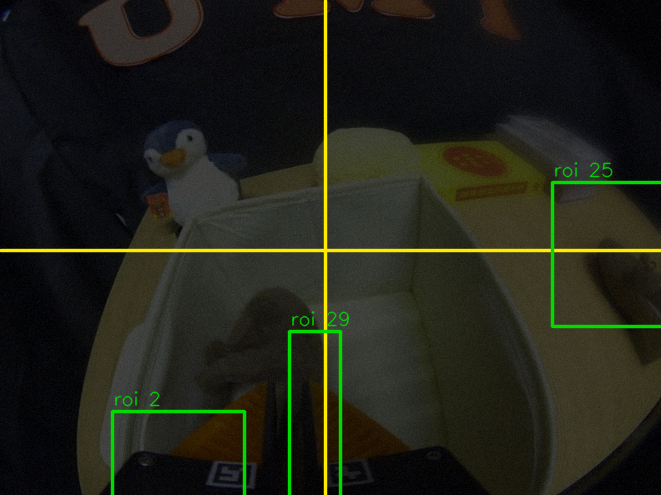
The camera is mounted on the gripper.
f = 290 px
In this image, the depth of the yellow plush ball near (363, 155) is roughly 37.1 cm.
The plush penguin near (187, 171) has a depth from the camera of 38.3 cm.
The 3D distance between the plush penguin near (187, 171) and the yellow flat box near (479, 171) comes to 46.6 cm.
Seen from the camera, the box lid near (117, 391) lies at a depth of 22.7 cm.
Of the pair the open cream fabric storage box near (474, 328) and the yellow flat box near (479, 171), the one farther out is the yellow flat box.
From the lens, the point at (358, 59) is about 48.8 cm away.
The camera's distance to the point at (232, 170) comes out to 41.8 cm.
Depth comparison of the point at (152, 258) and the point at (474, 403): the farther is the point at (152, 258).
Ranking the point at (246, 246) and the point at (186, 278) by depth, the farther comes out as the point at (246, 246).
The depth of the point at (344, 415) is 10.0 cm.
